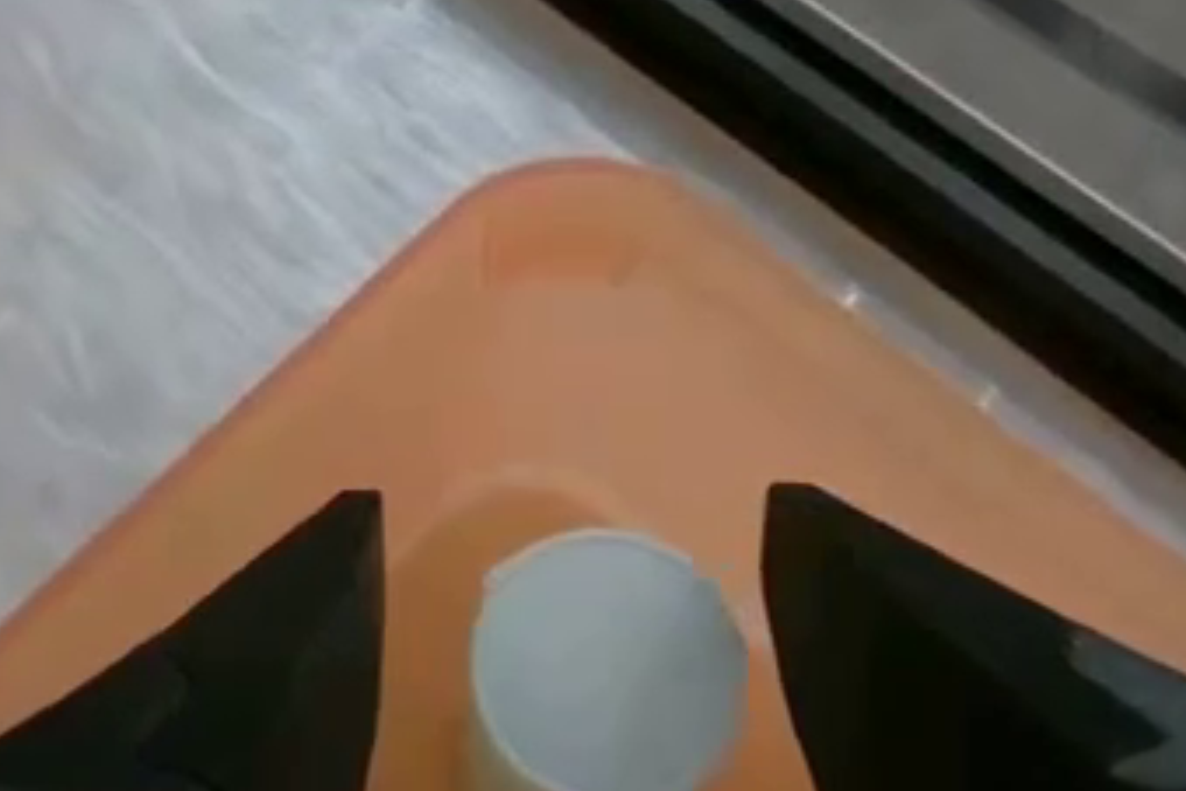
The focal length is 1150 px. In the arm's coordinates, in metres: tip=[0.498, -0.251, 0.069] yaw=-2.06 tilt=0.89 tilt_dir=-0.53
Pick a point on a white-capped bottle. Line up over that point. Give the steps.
White-capped bottle: pixel (603, 677)
Going straight down, the gripper lands at: (594, 573)
Error right in the image ≈ 0.000 m
Error up in the image ≈ -0.011 m
Image right, in the arm's axes = (cos(yaw), sin(yaw)) = (cos(-2.06), sin(-2.06)) = (-0.470, -0.883)
Image up, in the arm's axes = (-sin(yaw), cos(yaw)) = (0.883, -0.470)
Move = error right × image right + error up × image up = 0.000 × (-0.470, -0.883) + (-0.011) × (0.883, -0.470) = (-0.010, 0.005) m
New position = tip + move = (0.498, -0.251) + (-0.010, 0.005) = (0.488, -0.246) m
Distance to move = √((-0.010)² + 0.005²) = 0.011 m
Already lined up (within 0.02 m)? 0.011 < 0.02, so yes
